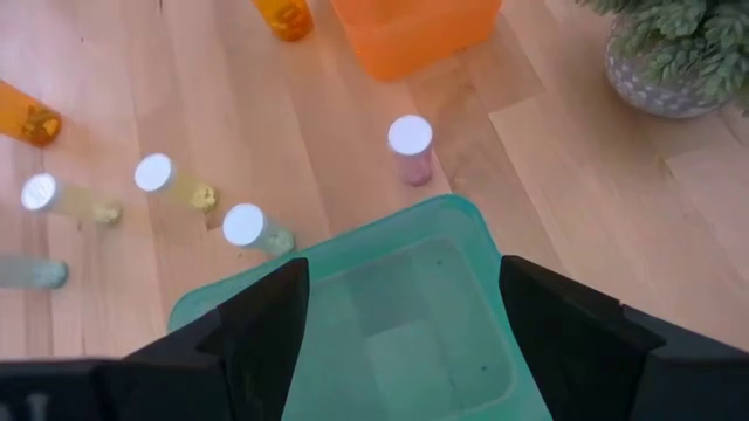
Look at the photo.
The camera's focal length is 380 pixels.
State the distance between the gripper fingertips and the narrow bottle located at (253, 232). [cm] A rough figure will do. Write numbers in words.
Fourteen centimetres
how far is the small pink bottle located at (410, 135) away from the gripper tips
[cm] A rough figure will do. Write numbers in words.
Thirteen centimetres
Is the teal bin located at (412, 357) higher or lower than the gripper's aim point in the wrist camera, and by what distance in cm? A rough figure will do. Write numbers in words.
Twelve centimetres down
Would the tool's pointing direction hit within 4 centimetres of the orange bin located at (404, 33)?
No
